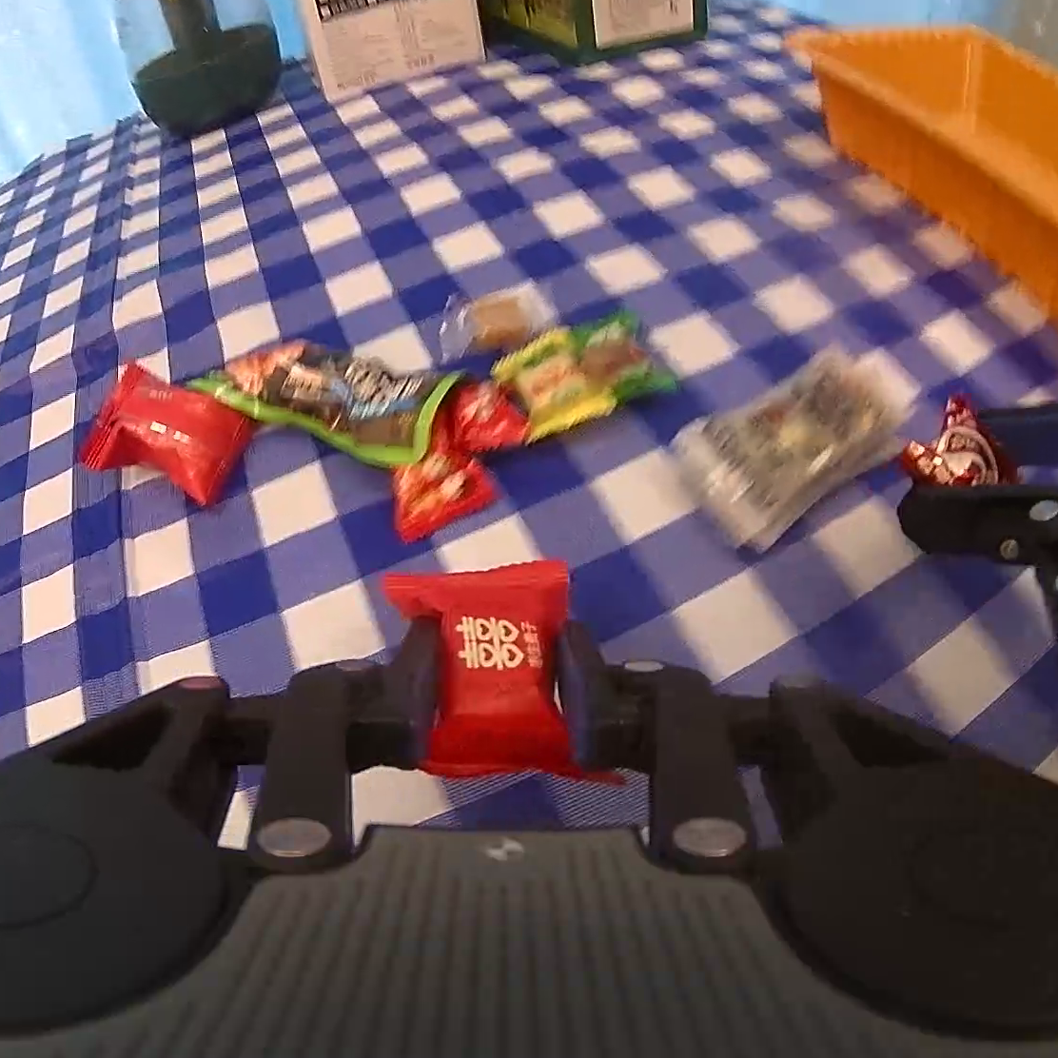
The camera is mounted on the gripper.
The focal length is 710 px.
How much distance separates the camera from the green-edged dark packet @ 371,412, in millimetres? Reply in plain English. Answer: Measured from the camera, the green-edged dark packet @ 371,412 is 243 mm away.
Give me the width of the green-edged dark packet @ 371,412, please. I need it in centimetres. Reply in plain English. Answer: The green-edged dark packet @ 371,412 has a width of 3.1 cm.
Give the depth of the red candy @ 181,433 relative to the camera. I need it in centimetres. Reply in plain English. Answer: The z-distance from the camera to the red candy @ 181,433 is 24.8 cm.
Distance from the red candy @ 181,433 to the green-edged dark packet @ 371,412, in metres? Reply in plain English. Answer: The distance from the green-edged dark packet @ 371,412 to the red candy @ 181,433 is 0.076 m.
